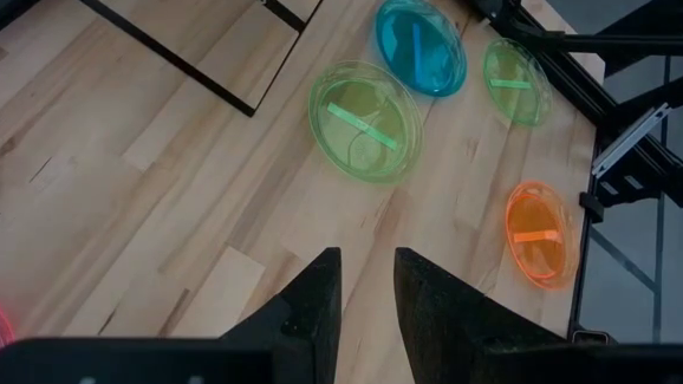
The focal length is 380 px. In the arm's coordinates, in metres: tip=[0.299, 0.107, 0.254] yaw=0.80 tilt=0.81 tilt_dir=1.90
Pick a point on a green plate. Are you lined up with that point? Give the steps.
Green plate: pixel (364, 116)
Where the gripper would land, going straight down: (224, 319)
Error right in the picture ≈ 0.141 m
Error up in the picture ≈ 0.240 m
Picture right, in the arm's axes = (cos(yaw), sin(yaw)) = (cos(0.80), sin(0.80)) = (0.697, 0.717)
Picture up, in the arm's axes = (-sin(yaw), cos(yaw)) = (-0.717, 0.697)
Move = error right × picture right + error up × picture up = 0.141 × (0.697, 0.717) + 0.240 × (-0.717, 0.697) = (-0.074, 0.268) m
New position = tip + move = (0.299, 0.107) + (-0.074, 0.268) = (0.225, 0.375) m
Distance to move = √((-0.074)² + 0.268²) = 0.278 m
Lined up (within 0.02 m)? 0.278 ≥ 0.02, so no
